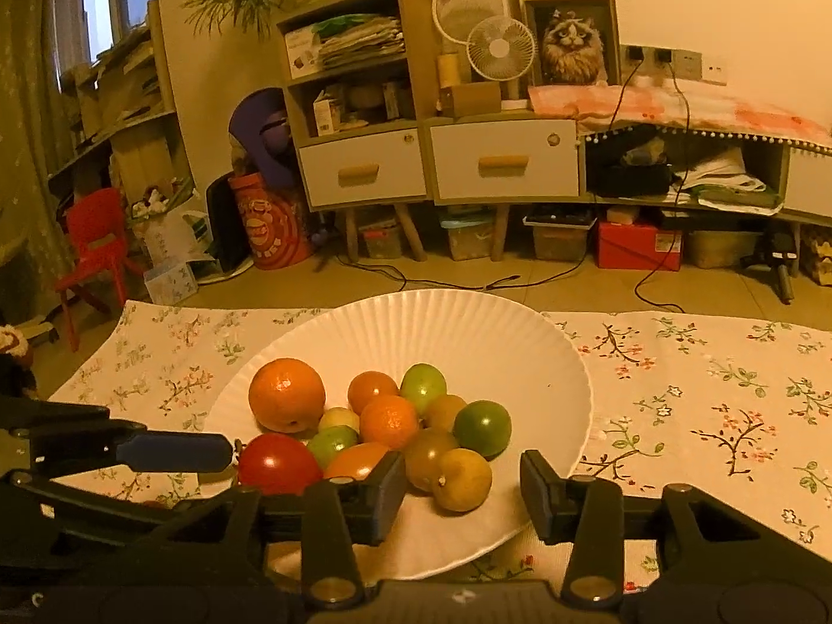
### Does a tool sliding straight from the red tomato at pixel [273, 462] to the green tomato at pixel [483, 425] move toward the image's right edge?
yes

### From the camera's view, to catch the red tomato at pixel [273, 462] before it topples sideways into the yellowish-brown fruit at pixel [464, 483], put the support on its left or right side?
right

